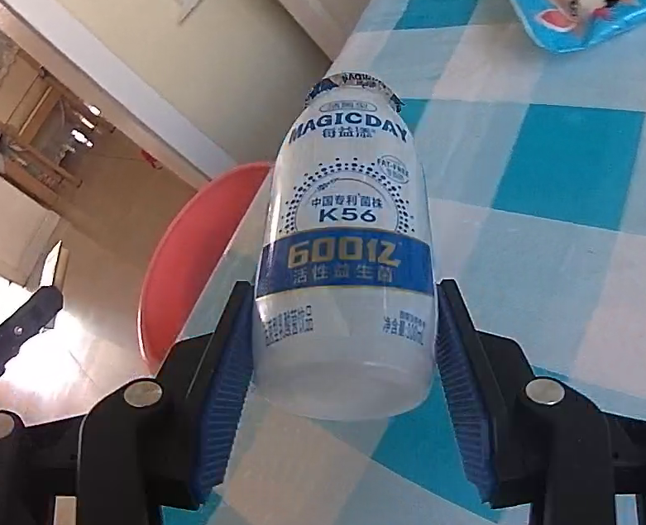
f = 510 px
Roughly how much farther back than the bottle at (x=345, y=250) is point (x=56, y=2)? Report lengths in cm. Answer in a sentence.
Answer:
Along the viewing axis, point (x=56, y=2) lies beyond the bottle at (x=345, y=250) by 49.4cm.
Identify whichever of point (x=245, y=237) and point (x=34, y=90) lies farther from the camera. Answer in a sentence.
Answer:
Comparing point (x=245, y=237) with point (x=34, y=90), the object at greater depth is point (x=34, y=90).
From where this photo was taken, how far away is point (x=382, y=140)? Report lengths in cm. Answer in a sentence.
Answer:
From the lens, point (x=382, y=140) is about 12.2cm away.
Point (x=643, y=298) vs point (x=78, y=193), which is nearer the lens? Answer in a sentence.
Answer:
Point (x=643, y=298) and point (x=78, y=193) differ in depth, and the closer of them is point (x=643, y=298).
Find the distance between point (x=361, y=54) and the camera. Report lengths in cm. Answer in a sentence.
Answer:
In camera coordinates, point (x=361, y=54) has a depth of 30.7cm.
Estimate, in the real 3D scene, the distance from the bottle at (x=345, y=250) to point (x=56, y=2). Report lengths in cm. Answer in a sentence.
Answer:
The real-world distance between the bottle at (x=345, y=250) and point (x=56, y=2) is approximately 73.0cm.
